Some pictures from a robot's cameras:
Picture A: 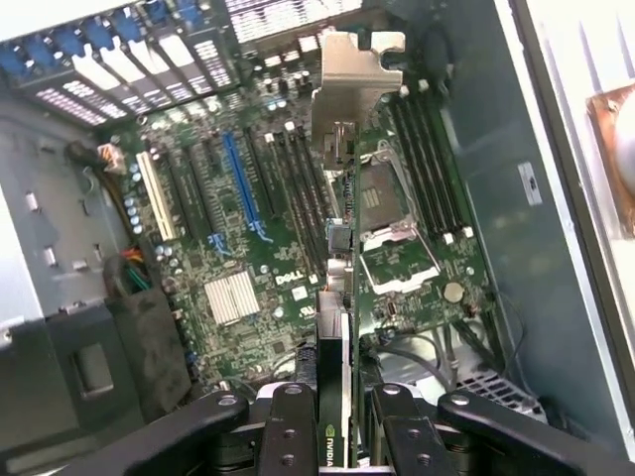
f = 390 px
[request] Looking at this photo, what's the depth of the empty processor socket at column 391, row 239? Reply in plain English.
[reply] Along the camera's viewing axis, the empty processor socket at column 391, row 239 is 37.4cm out.
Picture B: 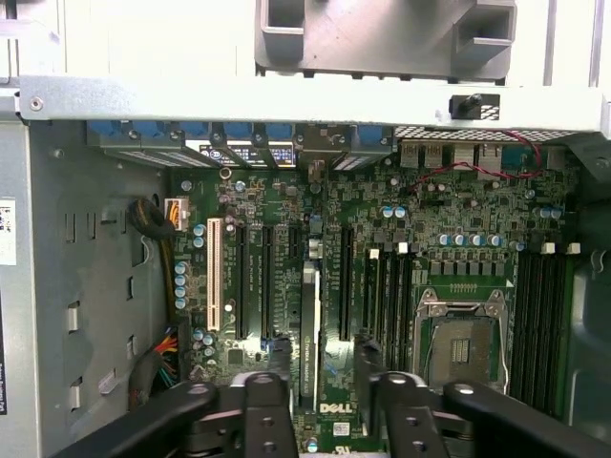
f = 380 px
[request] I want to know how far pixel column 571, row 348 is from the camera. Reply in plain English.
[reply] The depth of pixel column 571, row 348 is 30.4cm.
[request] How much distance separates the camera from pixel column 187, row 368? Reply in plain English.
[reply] Relative to the camera, pixel column 187, row 368 sits at a depth of 29.0cm.
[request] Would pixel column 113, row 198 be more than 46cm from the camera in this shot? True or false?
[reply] False
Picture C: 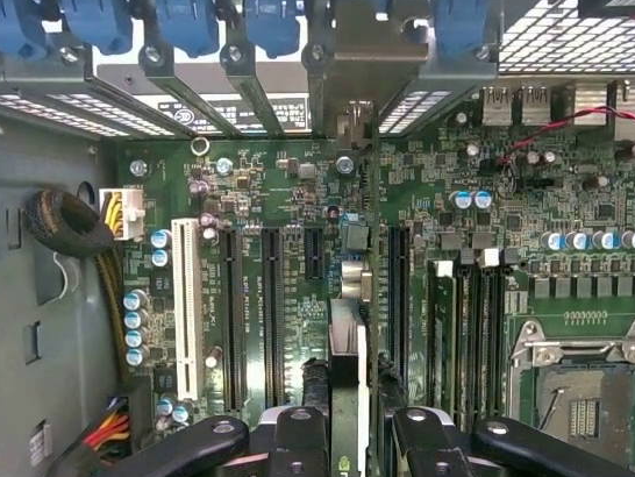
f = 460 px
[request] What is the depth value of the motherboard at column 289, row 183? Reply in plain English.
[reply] The camera is separated from the motherboard at column 289, row 183 by 22.2cm.
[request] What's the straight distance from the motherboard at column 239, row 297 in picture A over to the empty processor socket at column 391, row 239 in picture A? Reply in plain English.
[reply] Between the motherboard at column 239, row 297 in picture A and the empty processor socket at column 391, row 239 in picture A, the distance is 15.7cm.
